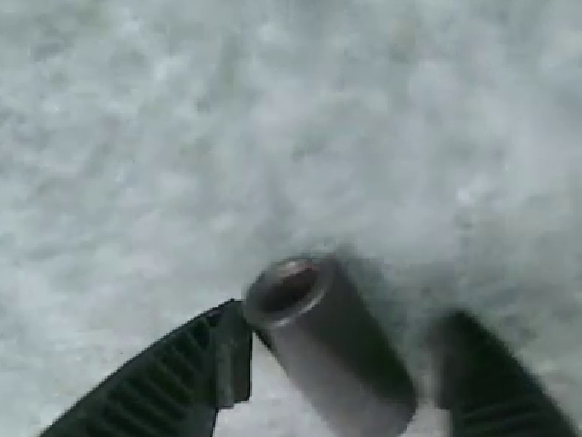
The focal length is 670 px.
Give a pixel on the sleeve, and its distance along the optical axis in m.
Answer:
(335,359), 0.115 m

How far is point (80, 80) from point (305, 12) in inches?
1.45

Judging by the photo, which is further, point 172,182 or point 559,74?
point 172,182

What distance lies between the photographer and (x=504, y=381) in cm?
10.1

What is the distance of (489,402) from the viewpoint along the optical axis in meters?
0.098

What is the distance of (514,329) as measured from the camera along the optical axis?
11.4 centimetres

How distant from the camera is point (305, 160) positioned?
102 mm

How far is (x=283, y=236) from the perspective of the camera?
0.366ft

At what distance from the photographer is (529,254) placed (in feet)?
0.342

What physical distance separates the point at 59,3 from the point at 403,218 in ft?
0.196

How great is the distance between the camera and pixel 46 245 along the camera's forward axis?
123 millimetres

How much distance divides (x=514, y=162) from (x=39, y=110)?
0.241 ft

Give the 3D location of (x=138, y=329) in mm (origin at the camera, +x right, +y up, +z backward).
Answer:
(-30, -22, -132)

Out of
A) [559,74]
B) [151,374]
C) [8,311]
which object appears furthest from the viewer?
[8,311]

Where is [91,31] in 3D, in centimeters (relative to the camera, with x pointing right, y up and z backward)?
(-2.9, 2.7, -9.7)

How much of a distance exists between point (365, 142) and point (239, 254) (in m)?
0.031

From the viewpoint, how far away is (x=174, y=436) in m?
0.098
